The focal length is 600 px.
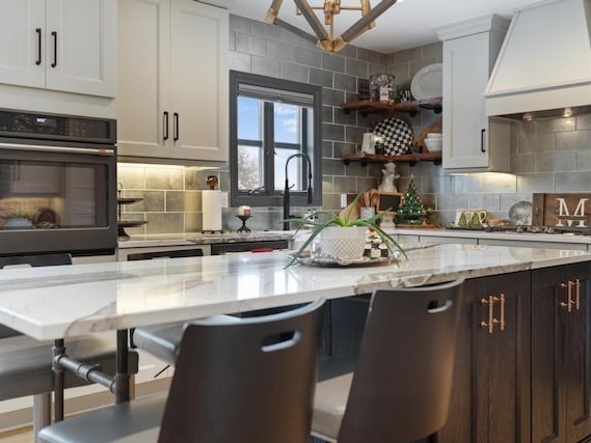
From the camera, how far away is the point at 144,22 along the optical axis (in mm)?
3635

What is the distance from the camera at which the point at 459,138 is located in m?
4.69

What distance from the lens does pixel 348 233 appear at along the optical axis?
199cm

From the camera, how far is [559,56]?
159 inches

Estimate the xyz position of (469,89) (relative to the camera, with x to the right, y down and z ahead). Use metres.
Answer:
(1.34, -1.01, 4.62)

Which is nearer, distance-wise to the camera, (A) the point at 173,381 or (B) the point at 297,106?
(A) the point at 173,381

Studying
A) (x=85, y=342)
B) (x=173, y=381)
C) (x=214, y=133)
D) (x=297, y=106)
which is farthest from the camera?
(x=297, y=106)

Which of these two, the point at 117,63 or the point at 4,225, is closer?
the point at 4,225

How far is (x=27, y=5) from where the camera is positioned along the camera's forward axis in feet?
9.85

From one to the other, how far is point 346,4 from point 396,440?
11.5 feet

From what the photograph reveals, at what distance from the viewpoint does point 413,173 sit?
17.8 ft

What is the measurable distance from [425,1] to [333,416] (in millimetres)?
3474

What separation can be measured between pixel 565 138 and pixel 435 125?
1.11 metres

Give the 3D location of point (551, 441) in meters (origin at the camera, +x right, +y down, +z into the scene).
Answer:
(1.00, 0.86, 2.35)

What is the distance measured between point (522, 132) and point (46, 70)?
11.2 feet

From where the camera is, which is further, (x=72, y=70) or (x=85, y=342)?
(x=72, y=70)

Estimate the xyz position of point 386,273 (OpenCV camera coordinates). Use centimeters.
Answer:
(28, 16, 181)

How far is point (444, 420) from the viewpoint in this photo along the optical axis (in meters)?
1.58

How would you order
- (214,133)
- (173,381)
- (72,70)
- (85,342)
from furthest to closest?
1. (214,133)
2. (72,70)
3. (85,342)
4. (173,381)

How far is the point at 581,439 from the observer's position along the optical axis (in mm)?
2563

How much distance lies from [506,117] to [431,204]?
1.06m

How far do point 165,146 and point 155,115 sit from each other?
0.65ft

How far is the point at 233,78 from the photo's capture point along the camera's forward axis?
14.7 feet
